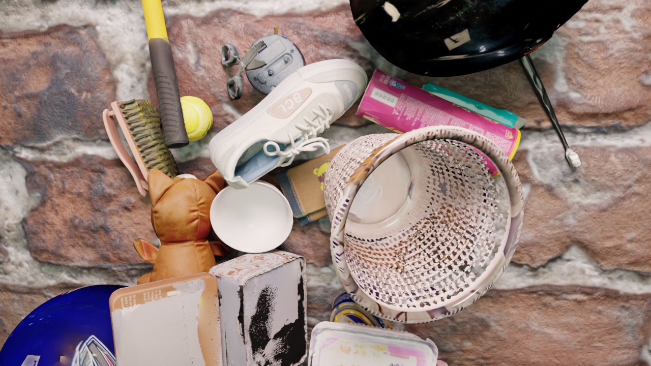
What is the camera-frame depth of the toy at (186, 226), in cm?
69.5
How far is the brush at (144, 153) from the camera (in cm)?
70.4
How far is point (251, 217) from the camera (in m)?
0.657
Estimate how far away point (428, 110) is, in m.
0.602
